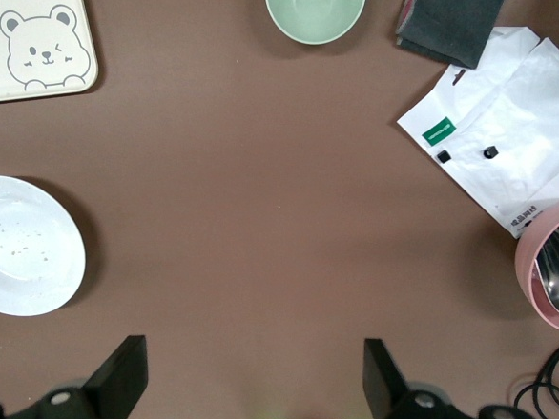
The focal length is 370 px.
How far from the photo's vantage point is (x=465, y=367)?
628 mm

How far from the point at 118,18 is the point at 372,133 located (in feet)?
1.252

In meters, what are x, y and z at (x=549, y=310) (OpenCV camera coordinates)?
(0.382, 0.144, 0.511)

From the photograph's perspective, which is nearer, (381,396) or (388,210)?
(381,396)

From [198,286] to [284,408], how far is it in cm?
28.0

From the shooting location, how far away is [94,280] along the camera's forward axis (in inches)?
23.69

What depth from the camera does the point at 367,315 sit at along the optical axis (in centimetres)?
60.7

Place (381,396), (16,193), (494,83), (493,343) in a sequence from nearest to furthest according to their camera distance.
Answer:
(381,396) → (494,83) → (16,193) → (493,343)

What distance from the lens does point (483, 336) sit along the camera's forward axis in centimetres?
61.2

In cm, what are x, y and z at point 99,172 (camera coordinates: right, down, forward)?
(-27.0, -5.5, 55.4)

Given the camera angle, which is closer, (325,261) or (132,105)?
(132,105)

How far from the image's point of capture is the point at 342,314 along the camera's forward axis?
1.994 feet

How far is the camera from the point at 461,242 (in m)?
0.569

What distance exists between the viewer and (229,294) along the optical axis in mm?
603

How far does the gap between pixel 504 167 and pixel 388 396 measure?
526 millimetres

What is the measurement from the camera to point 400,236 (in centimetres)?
57.0

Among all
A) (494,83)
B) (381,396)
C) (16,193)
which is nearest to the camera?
(381,396)

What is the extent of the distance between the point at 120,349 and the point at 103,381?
0.021 meters

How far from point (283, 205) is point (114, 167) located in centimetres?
25.8

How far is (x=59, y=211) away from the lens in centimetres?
54.8

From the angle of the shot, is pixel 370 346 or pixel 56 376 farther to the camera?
pixel 56 376

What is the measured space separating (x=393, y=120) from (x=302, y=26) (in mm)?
179

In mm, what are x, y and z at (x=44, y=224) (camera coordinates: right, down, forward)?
(-365, 23, 571)
